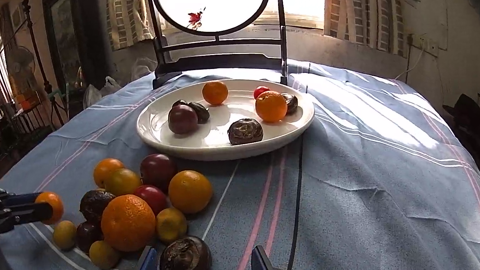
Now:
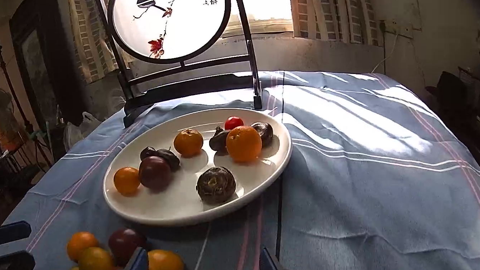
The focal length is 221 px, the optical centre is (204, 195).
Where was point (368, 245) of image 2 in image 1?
[377, 198]
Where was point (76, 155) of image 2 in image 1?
[102, 106]
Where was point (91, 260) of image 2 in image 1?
[119, 177]
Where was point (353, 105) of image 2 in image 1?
[371, 100]
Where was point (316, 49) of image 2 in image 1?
[343, 50]
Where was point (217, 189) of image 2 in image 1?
[246, 134]
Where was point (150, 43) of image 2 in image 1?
[189, 15]
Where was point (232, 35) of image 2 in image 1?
[264, 23]
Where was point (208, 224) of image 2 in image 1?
[236, 162]
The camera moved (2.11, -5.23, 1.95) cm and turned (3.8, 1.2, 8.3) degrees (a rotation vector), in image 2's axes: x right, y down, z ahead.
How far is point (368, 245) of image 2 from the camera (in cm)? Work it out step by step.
In image 1: (377, 198)
Lens distortion: too large to triangulate
Depth ≈ 14.6 cm
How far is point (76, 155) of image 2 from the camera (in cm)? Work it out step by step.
In image 1: (102, 106)
Lens distortion: too large to triangulate
Depth ≈ 46.7 cm
